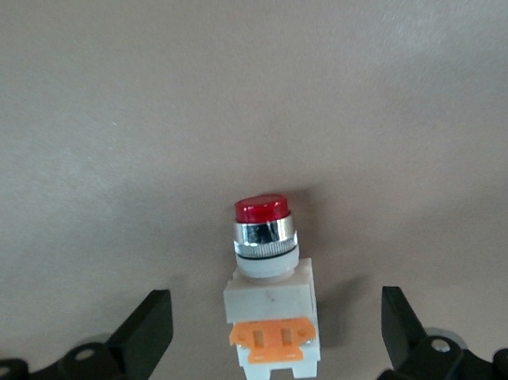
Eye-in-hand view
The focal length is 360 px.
1. how much to nudge the hand left or right for the red button
0.5 centimeters left or so.
2. wrist camera vertical offset from the tool axis to the red button
Roughly 4.3 centimeters up.
